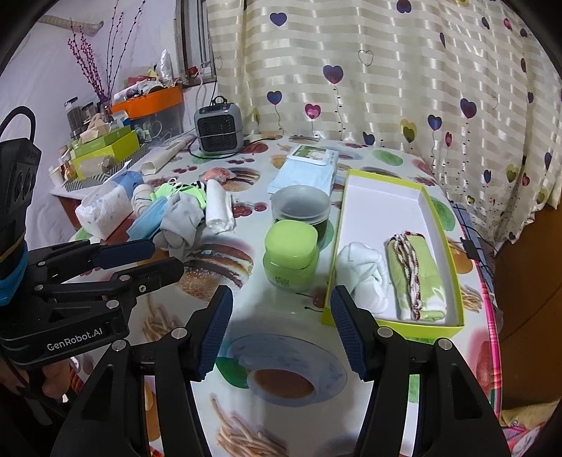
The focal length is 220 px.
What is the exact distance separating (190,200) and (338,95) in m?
0.561

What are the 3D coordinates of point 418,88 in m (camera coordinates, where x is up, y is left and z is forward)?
(0.423, -0.399, 0.413)

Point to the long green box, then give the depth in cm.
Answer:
(441, 229), 24.5 cm

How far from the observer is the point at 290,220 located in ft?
0.722

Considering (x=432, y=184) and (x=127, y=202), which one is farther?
(x=432, y=184)

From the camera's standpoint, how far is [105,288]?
8.6cm

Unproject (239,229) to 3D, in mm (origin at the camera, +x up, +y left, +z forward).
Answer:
(9, 58, 304)

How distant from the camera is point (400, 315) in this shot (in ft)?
0.591

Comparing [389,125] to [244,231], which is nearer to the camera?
[244,231]

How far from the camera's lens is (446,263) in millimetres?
212

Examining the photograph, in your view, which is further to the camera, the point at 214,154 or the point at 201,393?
the point at 214,154

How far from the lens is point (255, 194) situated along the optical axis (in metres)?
0.370

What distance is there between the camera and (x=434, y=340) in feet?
0.534

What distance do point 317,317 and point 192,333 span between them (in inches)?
6.03

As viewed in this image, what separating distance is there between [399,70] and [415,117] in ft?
0.511

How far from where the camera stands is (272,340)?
18.8 cm

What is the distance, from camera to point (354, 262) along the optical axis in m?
0.182

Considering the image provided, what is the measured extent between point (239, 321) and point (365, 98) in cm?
64.3
